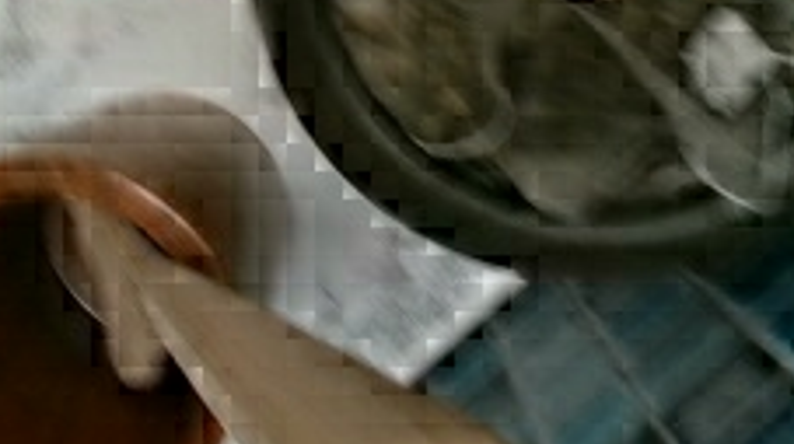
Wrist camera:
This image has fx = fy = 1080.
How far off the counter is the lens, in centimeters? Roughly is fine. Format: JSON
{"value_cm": 38}
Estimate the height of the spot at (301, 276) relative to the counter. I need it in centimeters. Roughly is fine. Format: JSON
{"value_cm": 0}
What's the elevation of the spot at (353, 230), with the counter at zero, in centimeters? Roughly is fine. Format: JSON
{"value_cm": 0}
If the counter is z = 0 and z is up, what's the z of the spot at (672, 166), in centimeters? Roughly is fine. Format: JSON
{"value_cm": 14}
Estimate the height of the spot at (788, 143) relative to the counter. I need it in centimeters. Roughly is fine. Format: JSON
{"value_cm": 14}
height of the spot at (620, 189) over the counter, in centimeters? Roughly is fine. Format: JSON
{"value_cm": 14}
